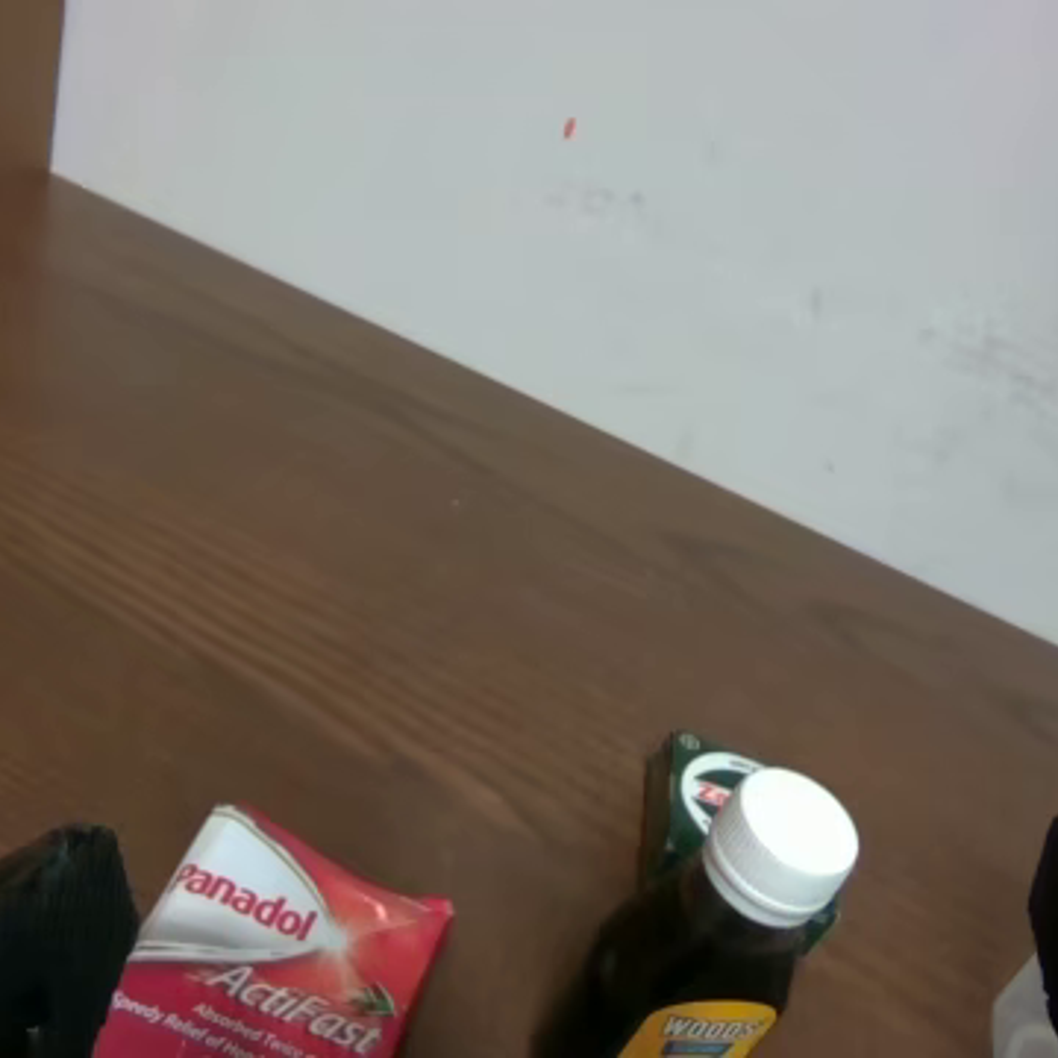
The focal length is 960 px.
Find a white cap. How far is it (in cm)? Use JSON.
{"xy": [783, 839], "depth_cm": 20.4}
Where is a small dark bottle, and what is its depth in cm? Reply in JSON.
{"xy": [680, 988], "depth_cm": 21.7}
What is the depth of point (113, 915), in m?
0.093
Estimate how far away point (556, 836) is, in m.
0.331
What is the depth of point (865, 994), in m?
0.319
